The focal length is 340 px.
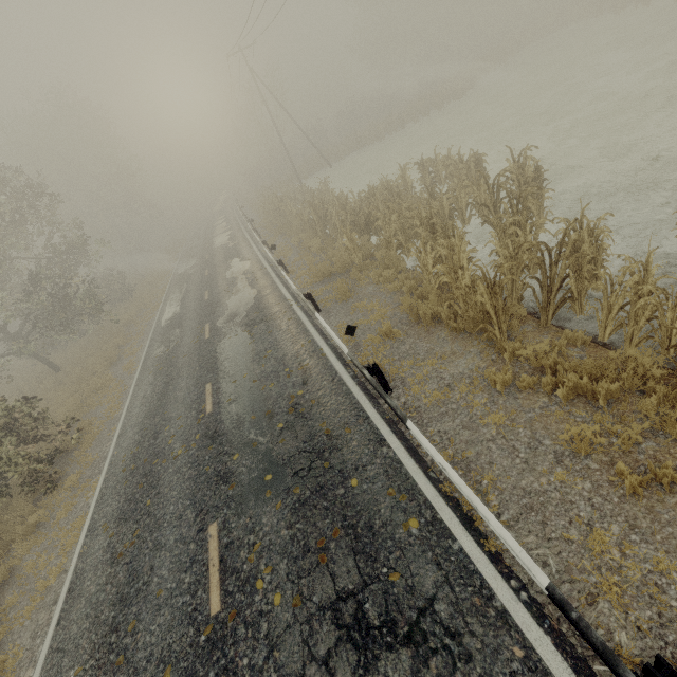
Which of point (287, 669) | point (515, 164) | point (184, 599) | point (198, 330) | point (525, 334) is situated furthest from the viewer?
point (198, 330)

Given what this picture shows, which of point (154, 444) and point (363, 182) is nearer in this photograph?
point (154, 444)

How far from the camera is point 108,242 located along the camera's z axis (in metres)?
22.0

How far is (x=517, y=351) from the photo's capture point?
588 cm

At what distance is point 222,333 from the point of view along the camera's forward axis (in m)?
13.3

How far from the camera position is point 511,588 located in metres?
3.84

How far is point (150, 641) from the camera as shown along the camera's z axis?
5.17 meters

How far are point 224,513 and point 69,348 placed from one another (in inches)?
1052

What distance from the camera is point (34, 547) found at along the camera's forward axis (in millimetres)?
8789

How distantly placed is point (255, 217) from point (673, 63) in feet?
95.7

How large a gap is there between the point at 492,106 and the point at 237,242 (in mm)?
21424

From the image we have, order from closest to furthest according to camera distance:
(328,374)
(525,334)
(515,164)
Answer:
(525,334) < (328,374) < (515,164)

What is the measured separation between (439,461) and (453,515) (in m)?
0.84

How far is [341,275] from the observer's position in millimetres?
13023

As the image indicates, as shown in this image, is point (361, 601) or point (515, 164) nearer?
point (361, 601)

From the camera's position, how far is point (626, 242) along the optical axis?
787cm

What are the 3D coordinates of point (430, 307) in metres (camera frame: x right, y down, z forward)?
(2.27, -0.77, 8.39)

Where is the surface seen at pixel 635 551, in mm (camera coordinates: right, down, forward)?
(3219, 2312, 3672)

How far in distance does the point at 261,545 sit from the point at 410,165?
24.1m

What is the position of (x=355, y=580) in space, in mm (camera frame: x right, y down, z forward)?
(234, 3244, 4543)

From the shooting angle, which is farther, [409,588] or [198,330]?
[198,330]

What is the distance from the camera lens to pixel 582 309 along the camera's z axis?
6.61 metres
